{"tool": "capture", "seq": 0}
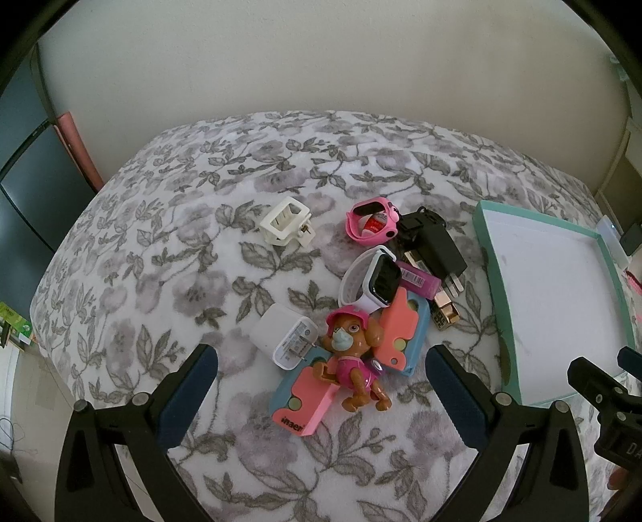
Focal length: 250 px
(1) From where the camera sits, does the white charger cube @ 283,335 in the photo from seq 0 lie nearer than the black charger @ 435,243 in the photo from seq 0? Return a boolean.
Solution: True
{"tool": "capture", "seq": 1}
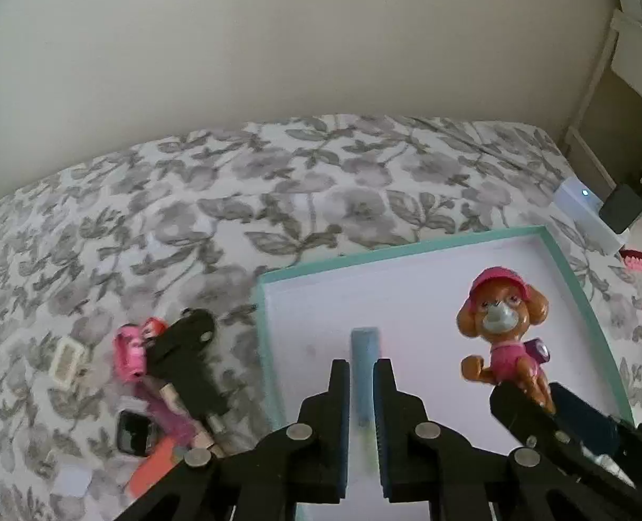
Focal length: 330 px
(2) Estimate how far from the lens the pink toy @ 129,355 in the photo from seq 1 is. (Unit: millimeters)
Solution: Roughly 224mm
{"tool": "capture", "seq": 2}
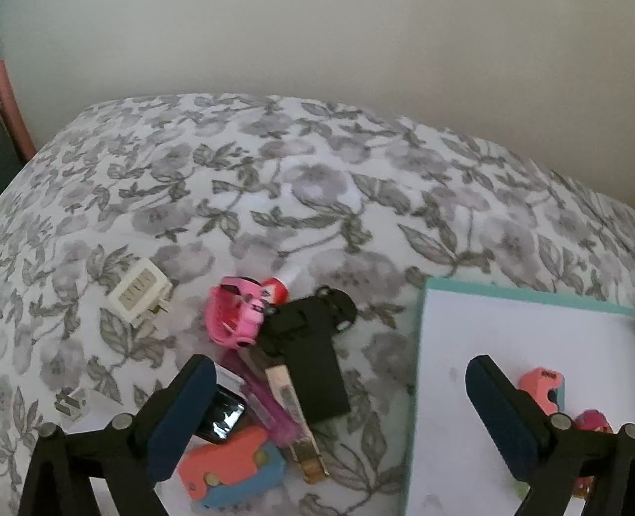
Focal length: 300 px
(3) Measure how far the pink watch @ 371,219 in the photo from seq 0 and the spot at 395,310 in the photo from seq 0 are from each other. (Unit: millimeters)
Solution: Roughly 106mm
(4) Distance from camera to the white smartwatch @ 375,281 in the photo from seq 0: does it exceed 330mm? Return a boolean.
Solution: False
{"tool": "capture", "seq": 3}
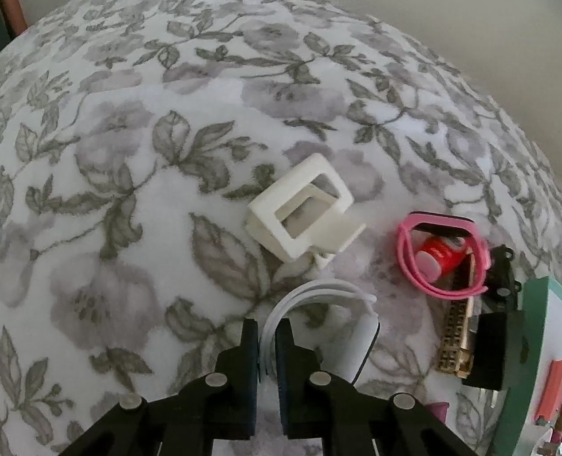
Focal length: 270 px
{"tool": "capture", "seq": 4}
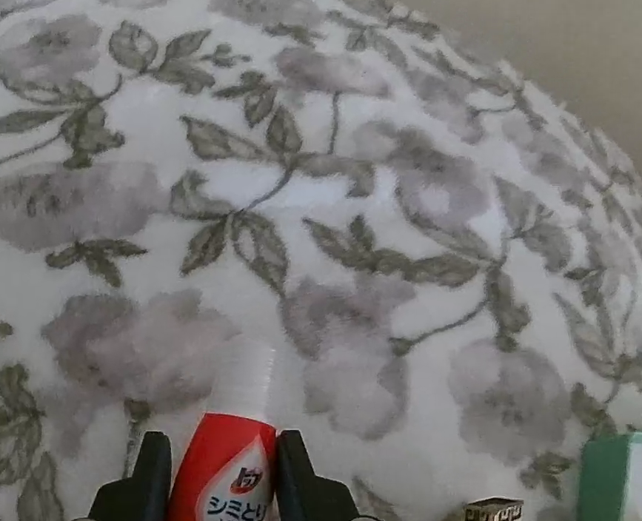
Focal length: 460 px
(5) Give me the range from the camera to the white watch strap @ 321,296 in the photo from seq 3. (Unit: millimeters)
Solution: Roughly 135mm
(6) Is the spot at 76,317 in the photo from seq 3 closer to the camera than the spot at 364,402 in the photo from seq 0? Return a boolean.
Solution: True
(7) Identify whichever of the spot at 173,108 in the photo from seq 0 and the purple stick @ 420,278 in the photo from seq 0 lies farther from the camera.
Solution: The spot at 173,108 in the photo from seq 0
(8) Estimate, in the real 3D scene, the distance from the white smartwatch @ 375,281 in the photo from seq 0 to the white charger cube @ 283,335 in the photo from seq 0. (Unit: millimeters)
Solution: Roughly 81mm
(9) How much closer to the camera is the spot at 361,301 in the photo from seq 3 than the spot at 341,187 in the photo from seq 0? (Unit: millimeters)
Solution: 180mm
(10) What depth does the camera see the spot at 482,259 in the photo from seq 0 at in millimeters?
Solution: Roughly 236mm
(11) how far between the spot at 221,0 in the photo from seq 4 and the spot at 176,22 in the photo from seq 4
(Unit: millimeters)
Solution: Roughly 42mm
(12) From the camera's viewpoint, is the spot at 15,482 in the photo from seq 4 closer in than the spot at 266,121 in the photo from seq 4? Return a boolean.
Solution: True
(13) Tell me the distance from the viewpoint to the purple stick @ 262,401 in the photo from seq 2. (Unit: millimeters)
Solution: Roughly 168mm
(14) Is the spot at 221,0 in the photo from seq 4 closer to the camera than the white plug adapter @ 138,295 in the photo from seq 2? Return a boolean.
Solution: False
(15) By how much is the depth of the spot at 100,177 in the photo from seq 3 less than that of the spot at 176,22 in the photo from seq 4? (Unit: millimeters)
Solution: 87mm
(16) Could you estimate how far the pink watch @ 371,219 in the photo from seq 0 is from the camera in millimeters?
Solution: Roughly 255mm
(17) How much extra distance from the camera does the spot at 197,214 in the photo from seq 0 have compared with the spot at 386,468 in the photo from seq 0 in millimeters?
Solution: Roughly 167mm
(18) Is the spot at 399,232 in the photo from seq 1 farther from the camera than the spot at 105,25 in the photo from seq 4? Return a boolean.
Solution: True
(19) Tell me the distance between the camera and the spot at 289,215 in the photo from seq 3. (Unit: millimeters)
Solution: Roughly 159mm
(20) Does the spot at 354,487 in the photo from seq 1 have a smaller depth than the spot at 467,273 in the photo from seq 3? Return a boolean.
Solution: False
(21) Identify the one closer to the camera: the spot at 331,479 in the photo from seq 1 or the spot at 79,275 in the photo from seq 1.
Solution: The spot at 331,479 in the photo from seq 1
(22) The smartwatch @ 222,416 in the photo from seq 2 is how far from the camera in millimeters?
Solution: Roughly 157mm
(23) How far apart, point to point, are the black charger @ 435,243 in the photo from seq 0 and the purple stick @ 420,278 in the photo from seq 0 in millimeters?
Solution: Roughly 38mm
